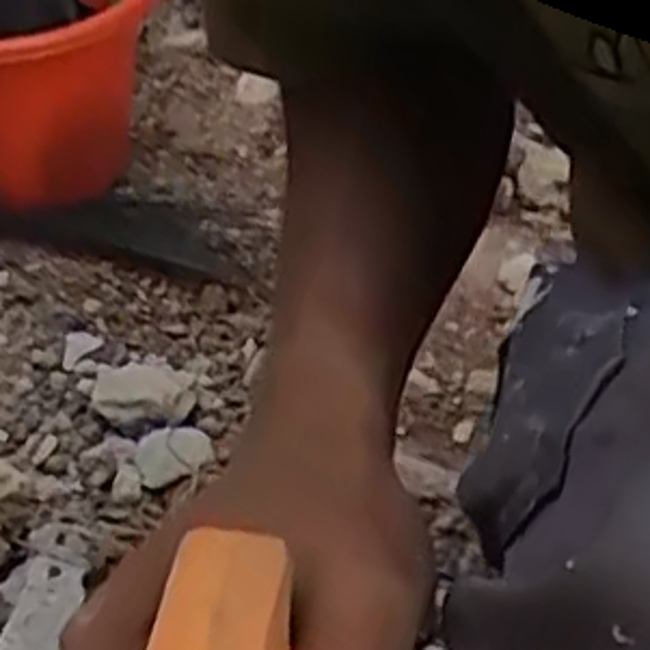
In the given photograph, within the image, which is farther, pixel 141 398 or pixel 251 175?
pixel 251 175

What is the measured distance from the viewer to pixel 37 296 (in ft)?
3.041

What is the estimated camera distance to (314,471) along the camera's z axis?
0.870ft

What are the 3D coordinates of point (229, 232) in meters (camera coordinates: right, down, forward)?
(-0.077, -0.075, 0.982)

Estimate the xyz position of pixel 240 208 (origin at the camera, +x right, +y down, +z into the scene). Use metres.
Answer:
(-0.070, -0.096, 1.004)

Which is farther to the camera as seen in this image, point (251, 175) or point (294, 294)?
point (251, 175)

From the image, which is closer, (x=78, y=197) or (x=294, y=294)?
(x=294, y=294)

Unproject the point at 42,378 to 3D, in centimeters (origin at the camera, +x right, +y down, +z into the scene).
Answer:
(-20.4, 3.8, 85.5)

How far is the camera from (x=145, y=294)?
3.054ft

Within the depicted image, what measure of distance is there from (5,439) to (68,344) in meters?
0.100

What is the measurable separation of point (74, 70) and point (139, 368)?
238 millimetres

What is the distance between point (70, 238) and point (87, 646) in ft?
2.552

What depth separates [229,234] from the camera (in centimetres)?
98.1

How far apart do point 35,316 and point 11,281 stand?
48 millimetres

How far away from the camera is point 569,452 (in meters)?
0.232

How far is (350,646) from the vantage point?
0.736 feet

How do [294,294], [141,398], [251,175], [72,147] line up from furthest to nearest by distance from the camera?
[251,175] → [72,147] → [141,398] → [294,294]

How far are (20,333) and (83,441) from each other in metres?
0.134

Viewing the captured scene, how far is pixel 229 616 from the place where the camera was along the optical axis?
0.216 m

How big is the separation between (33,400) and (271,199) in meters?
0.287

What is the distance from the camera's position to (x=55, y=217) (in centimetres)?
99.7

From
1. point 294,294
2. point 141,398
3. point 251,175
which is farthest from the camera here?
point 251,175

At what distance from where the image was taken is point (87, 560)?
719 mm
